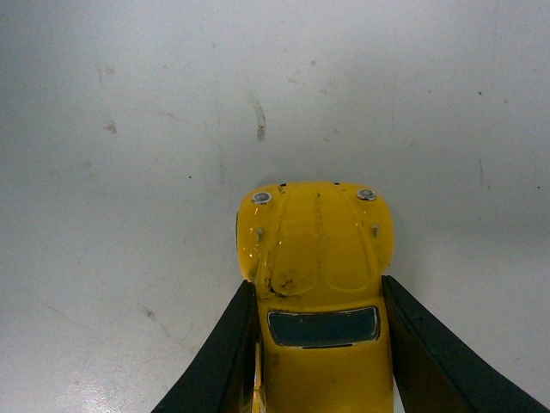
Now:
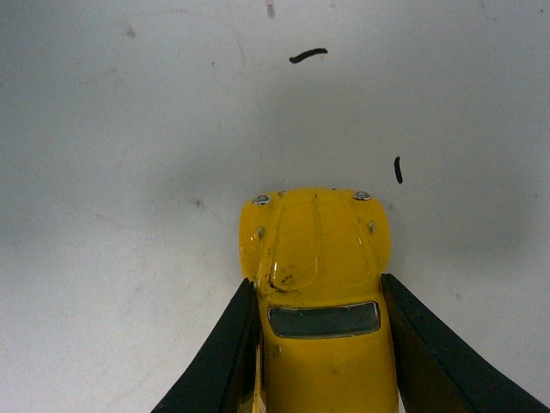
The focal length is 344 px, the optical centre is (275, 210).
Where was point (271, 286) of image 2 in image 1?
moved
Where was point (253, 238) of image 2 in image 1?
moved
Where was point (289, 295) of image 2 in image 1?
moved
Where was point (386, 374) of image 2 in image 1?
moved
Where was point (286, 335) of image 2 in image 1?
moved
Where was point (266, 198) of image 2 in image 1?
moved
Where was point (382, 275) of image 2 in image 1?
on the gripper
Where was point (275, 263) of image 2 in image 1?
moved
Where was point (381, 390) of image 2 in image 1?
moved
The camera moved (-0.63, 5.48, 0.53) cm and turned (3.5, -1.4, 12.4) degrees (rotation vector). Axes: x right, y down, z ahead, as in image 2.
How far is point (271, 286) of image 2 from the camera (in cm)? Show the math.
In image 1: it moved, so can't triangulate
Depth by eye ≈ 8.8 cm
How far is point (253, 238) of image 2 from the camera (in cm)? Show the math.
In image 1: it moved, so can't triangulate
Depth by eye ≈ 9.4 cm
